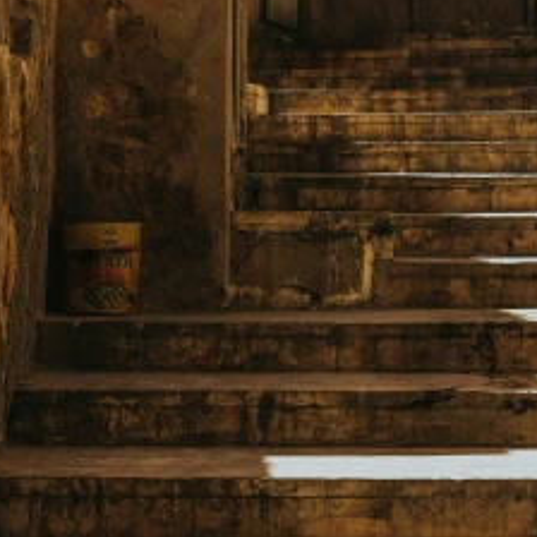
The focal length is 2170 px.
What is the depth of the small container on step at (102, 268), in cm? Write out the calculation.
Edge pixels: (100, 222), (100, 314)
True size: about 31.1 cm
Apparent size = 314 - 222 = 92 px
Distance = focal length * true size / apparent size = 2170 * 31.1 / 92 = 733.6 cm
